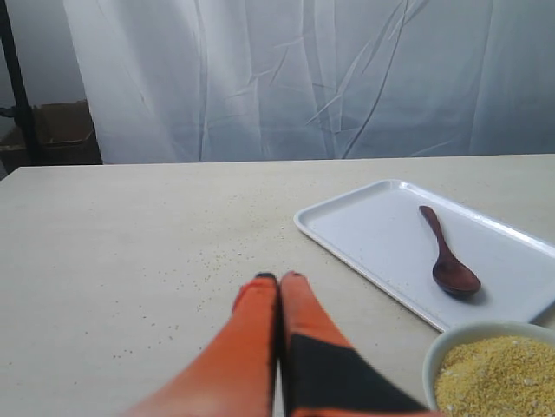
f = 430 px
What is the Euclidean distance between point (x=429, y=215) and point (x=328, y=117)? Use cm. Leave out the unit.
34.8
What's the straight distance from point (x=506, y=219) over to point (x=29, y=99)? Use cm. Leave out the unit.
91.9
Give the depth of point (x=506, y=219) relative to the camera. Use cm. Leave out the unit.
54.1
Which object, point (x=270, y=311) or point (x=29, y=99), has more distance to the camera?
point (x=29, y=99)
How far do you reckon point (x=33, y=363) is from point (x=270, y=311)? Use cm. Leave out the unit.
36.3
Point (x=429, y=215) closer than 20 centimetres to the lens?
no
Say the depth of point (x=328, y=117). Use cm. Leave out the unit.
82.9
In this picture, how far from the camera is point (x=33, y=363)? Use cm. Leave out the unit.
36.9
